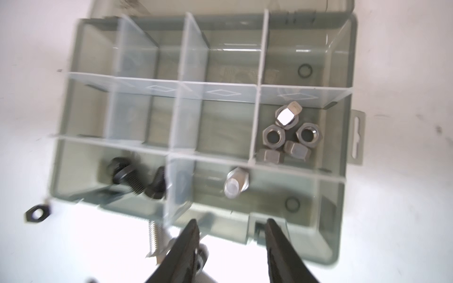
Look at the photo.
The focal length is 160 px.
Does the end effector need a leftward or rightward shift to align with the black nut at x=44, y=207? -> Left
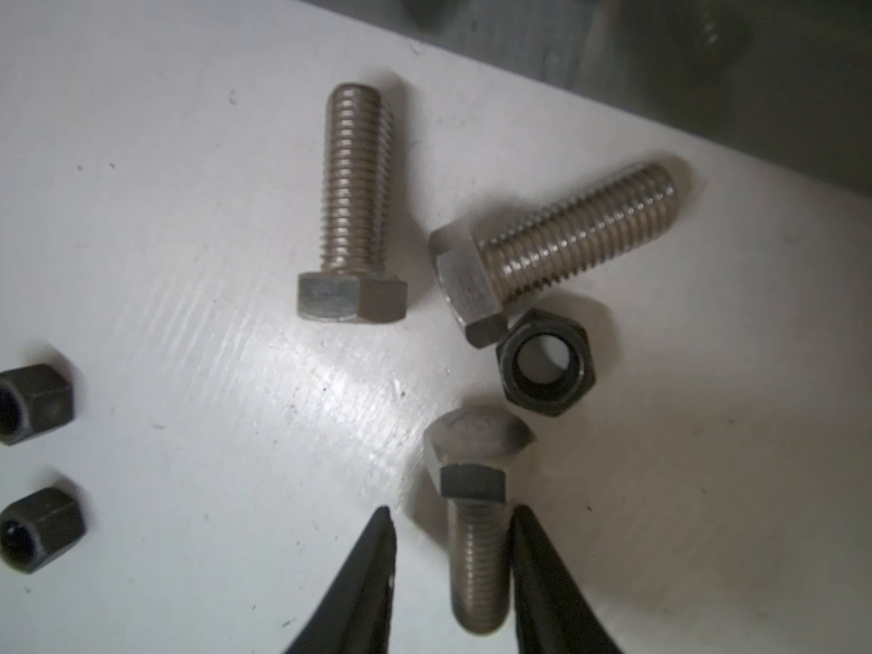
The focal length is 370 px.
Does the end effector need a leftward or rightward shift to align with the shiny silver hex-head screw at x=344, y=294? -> Left
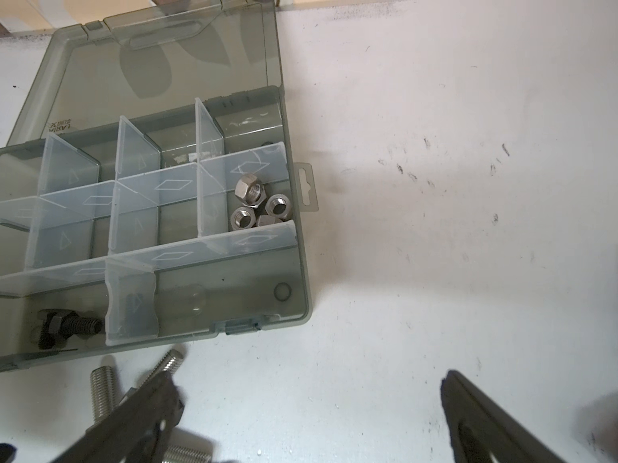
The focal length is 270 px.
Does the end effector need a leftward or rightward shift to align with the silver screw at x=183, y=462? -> Left
